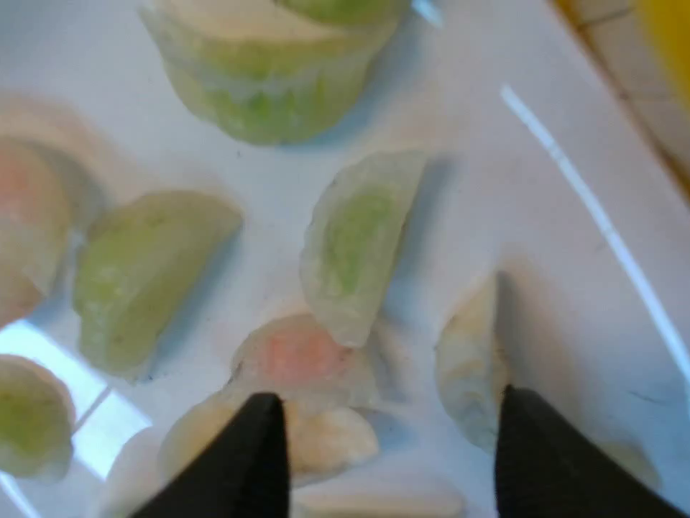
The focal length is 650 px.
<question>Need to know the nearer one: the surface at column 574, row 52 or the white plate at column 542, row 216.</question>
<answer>The surface at column 574, row 52.</answer>
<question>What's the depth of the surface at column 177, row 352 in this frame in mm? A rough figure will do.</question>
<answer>190 millimeters.</answer>
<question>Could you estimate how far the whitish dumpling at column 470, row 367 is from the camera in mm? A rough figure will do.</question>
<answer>179 millimeters.</answer>
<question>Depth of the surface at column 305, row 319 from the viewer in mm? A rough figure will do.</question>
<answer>184 millimeters.</answer>
